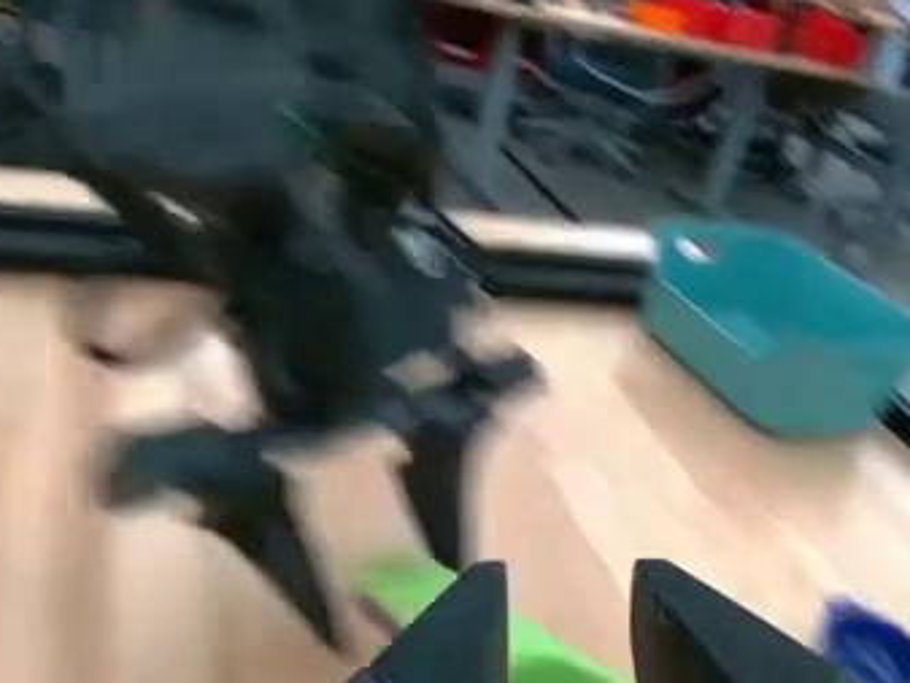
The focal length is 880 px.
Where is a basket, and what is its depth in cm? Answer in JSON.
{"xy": [797, 344], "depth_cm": 54.7}
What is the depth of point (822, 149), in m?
3.88
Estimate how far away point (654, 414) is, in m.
0.58
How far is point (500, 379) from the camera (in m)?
0.37
